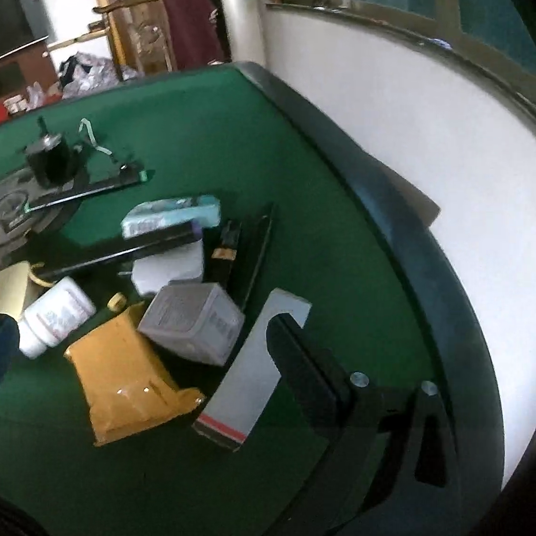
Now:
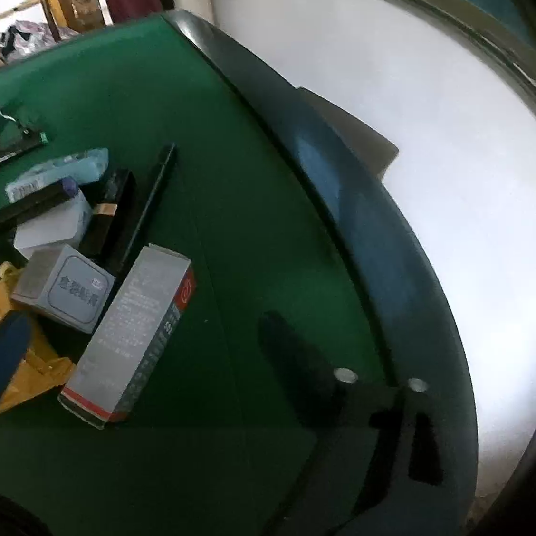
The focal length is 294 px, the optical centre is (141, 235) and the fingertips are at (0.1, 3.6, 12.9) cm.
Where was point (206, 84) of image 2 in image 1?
[291, 144]
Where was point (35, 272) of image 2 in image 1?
[176, 307]
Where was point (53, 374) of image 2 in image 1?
[182, 404]
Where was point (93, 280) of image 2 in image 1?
[231, 318]
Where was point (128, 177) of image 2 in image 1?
[241, 226]
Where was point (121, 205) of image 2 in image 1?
[238, 251]
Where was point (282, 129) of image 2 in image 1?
[363, 194]
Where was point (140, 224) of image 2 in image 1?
[257, 269]
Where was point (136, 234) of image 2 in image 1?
[254, 278]
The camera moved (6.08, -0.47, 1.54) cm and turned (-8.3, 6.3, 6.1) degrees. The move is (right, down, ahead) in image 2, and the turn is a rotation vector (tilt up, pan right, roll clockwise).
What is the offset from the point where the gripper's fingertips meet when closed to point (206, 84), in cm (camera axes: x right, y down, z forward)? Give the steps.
Same point in image 1: (291, 144)
Lens distortion: too large to triangulate
Depth ≈ 29.0 cm
Right of the camera ≈ 7.3 cm
Down from the camera ≈ -16.8 cm
Offset = (right, down, depth) - fingertips = (7.3, -16.8, 29.0) - (0.1, 3.6, 12.9) = (7.2, -20.4, 16.1) cm
Between the fingers? no
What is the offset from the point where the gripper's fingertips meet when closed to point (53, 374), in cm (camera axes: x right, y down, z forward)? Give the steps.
Same point in image 1: (182, 404)
Lens distortion: too large to triangulate
Depth ≈ 13.8 cm
Right of the camera ≈ -4.7 cm
Down from the camera ≈ 7.3 cm
Offset = (right, down, depth) - fingertips = (-4.7, 7.3, 13.8) - (0.1, 3.6, 12.9) = (-4.8, 3.7, 0.9) cm
Between the fingers? no
